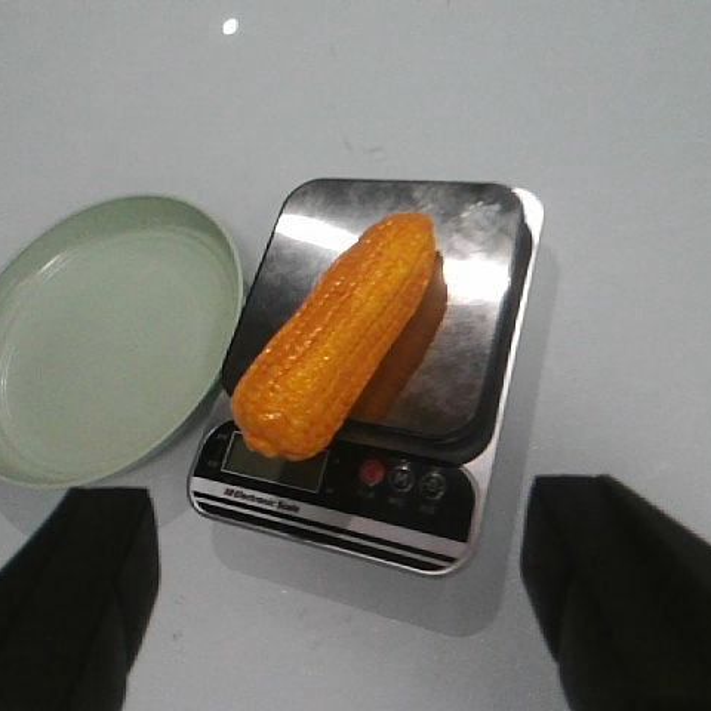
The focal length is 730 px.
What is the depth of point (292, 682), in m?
0.33
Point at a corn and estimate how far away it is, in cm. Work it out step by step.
Pixel: (336, 332)
Edge pixels: (255, 449), (429, 218)
Span in pixels = sqrt((429 - 255)^2 + (449 - 218)^2) = 289 px
True span: about 13.4 cm
Distance = focal length * true span / span in pixels = 730 * 13.4 / 289 = 33.8 cm
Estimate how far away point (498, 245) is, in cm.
35.3
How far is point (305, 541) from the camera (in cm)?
33.5
